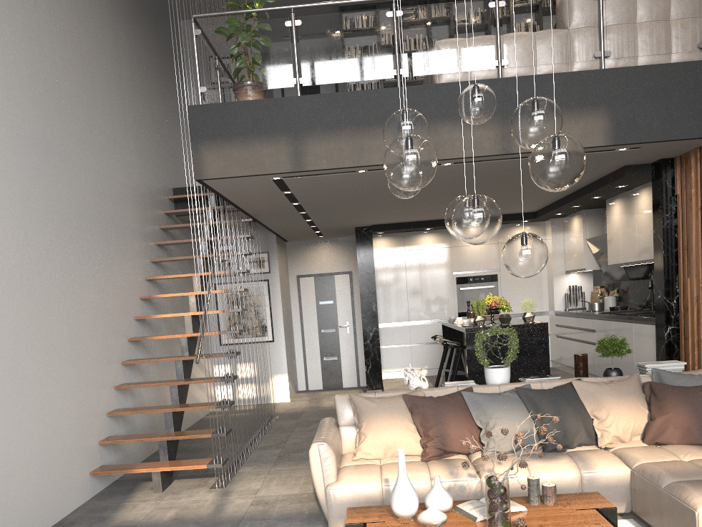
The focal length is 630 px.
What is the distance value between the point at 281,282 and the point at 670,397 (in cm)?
673

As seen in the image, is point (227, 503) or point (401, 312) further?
point (401, 312)

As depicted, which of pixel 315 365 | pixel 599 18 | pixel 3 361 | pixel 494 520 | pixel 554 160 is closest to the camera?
pixel 554 160

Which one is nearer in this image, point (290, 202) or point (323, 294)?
point (290, 202)

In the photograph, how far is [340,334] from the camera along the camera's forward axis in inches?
435

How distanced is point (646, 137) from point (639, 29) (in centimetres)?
87

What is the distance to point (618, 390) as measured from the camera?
4.52 m

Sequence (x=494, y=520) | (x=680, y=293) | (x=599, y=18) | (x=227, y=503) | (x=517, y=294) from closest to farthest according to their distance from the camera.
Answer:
(x=494, y=520), (x=227, y=503), (x=599, y=18), (x=680, y=293), (x=517, y=294)

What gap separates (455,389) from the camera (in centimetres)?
482

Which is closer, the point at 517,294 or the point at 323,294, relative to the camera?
the point at 517,294

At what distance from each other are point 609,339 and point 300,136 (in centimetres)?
305

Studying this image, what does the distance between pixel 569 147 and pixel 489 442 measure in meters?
2.39

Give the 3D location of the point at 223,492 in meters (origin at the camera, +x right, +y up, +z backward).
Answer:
(-1.09, -1.94, -5.11)

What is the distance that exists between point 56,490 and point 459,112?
13.5 ft

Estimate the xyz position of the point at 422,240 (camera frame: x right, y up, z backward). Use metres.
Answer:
(1.13, 0.34, -10.06)

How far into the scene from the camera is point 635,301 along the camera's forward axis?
8.12m

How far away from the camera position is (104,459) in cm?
561

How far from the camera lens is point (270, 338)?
9895 millimetres

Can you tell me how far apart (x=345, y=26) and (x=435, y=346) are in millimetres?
5681

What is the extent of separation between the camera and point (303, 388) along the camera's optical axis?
36.2 feet

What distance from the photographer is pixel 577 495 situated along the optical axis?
342cm

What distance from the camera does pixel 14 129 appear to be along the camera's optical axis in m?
4.91

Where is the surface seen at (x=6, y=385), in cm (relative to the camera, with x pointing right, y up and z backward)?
(-240, -84, -428)
